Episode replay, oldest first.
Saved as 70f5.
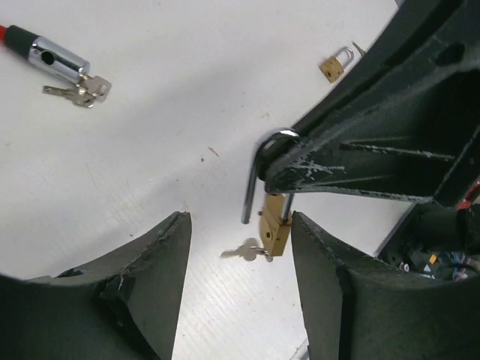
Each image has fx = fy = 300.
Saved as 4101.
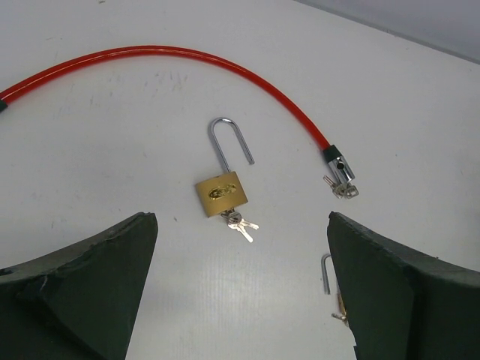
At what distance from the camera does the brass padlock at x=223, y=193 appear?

372 mm.

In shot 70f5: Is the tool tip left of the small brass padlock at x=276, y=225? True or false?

True.

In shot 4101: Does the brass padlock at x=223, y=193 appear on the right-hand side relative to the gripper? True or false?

False.

